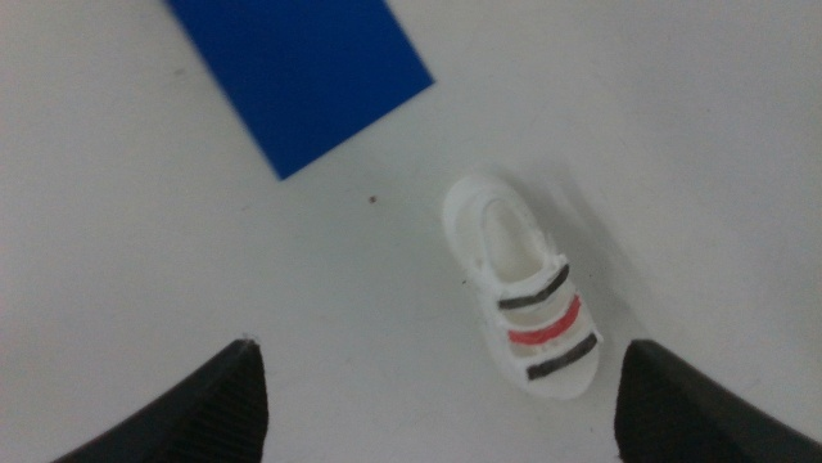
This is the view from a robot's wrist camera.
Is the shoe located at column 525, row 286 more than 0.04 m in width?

yes

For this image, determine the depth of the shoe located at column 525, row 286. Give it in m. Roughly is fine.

About 0.28 m from the camera.

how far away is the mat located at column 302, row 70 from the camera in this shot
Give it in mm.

Its depth is about 320 mm.

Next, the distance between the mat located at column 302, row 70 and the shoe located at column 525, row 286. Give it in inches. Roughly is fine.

Just about 7 in.

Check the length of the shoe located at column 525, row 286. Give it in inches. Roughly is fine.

I'd put the shoe located at column 525, row 286 at 5 in.

